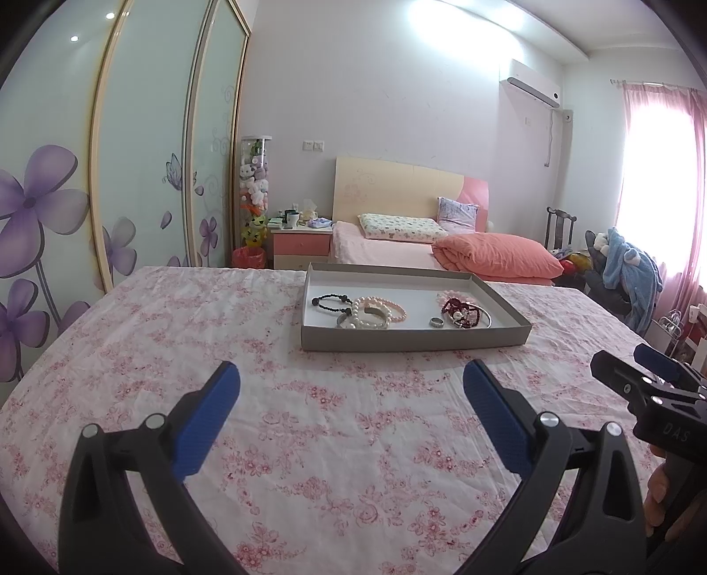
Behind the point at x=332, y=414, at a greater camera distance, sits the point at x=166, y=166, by 0.79 m.
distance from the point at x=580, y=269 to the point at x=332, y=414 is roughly 2.55 m
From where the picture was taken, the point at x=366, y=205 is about 2.25 m away.
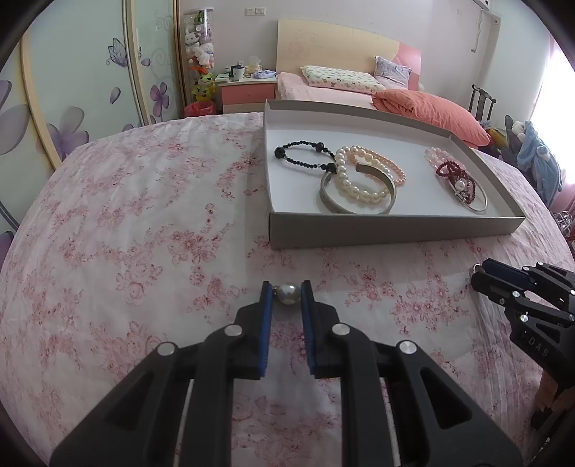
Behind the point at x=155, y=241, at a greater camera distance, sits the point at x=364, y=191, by 0.03 m.
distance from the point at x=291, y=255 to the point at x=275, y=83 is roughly 1.79 m
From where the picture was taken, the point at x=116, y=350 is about 0.09 m away.
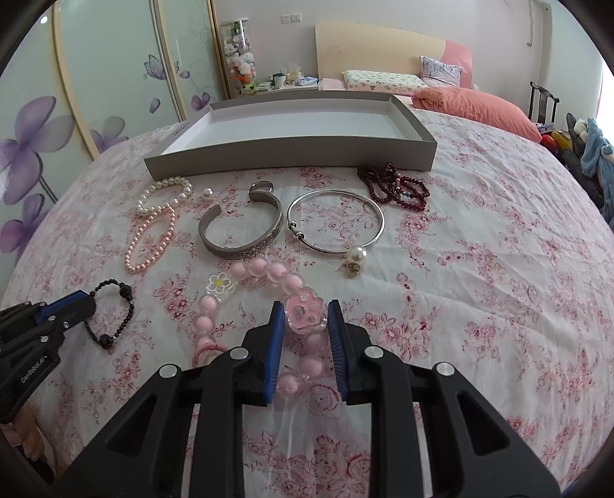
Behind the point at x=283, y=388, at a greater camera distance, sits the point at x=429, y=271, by 0.04 m.
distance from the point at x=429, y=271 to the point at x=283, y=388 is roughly 0.11 m
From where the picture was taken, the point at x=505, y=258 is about 0.14 m away.
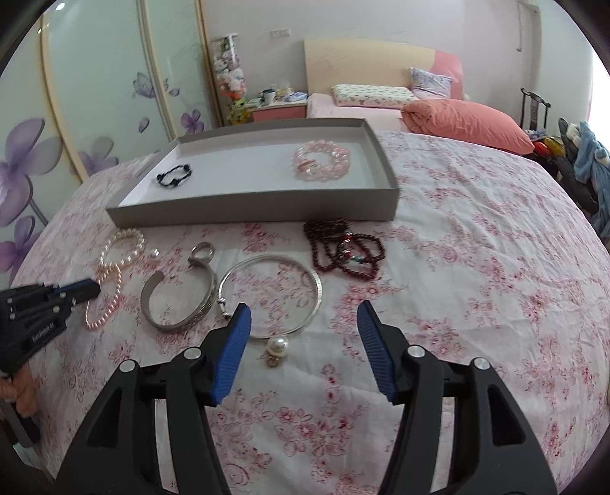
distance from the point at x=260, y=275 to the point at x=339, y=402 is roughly 0.10 m
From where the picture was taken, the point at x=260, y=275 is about 0.17 m away.
